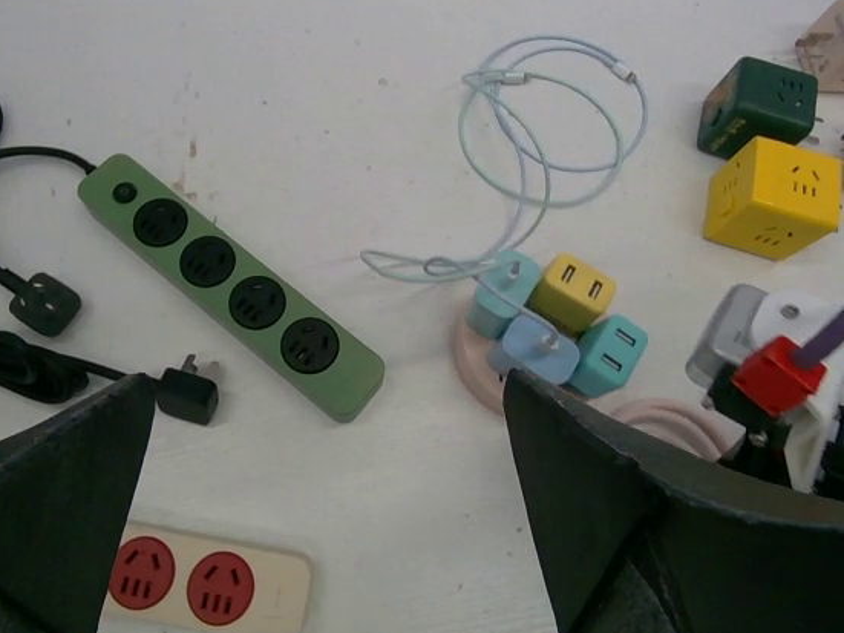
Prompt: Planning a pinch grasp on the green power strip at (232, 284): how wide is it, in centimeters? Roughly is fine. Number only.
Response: 5

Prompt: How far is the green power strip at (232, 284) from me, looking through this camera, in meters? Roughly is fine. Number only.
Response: 0.39

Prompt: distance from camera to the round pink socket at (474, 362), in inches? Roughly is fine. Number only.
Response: 15

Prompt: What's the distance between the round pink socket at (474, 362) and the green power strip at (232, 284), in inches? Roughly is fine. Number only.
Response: 7

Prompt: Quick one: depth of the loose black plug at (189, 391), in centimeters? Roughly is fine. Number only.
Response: 36

